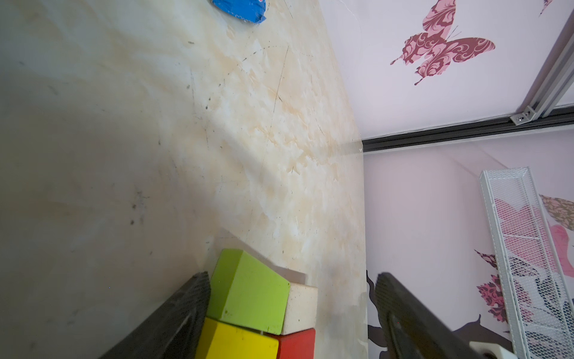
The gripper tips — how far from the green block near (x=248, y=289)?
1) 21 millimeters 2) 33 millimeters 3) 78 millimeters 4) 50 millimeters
1
